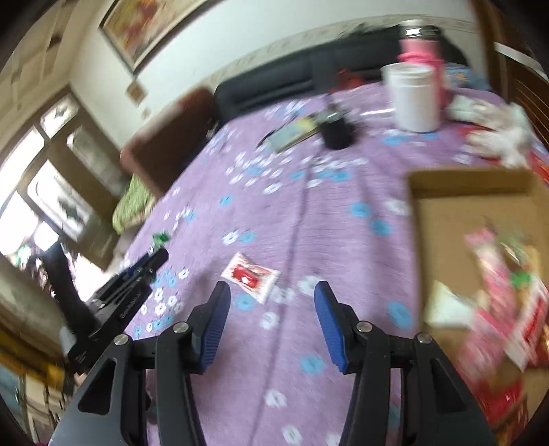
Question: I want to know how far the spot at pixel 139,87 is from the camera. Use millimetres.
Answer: Roughly 1579 millimeters from the viewpoint.

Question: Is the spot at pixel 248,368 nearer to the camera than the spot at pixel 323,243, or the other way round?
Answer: The closer one is the spot at pixel 248,368.

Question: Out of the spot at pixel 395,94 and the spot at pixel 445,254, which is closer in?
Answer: That's the spot at pixel 445,254.

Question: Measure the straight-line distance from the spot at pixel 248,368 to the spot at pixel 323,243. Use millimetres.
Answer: Best guess: 151 millimeters.

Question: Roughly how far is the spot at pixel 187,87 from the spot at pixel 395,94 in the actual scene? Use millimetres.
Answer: roughly 2017 millimeters

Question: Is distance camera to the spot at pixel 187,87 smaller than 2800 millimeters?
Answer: yes

